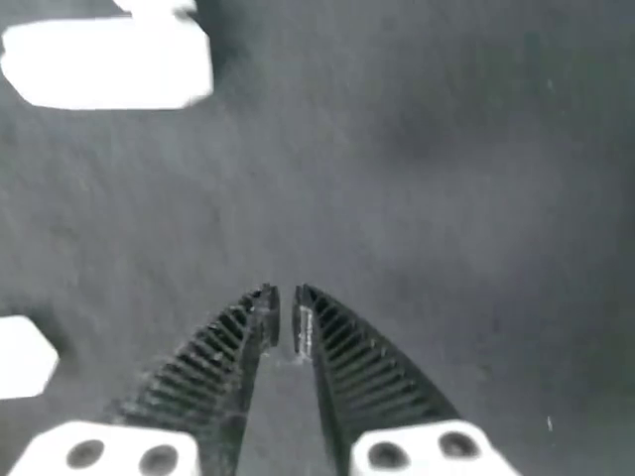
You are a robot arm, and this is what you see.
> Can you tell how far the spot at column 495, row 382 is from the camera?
Around 202mm.
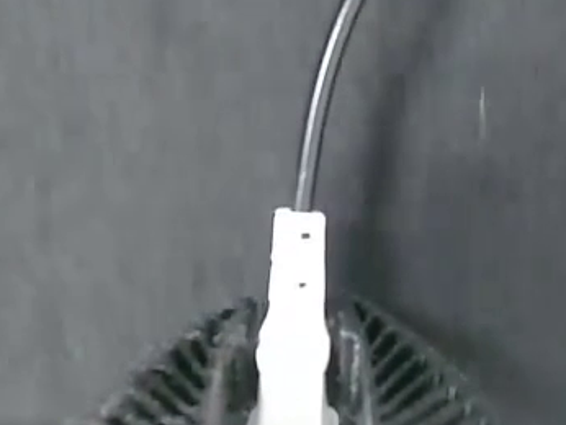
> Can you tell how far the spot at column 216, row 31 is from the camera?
Around 141mm.
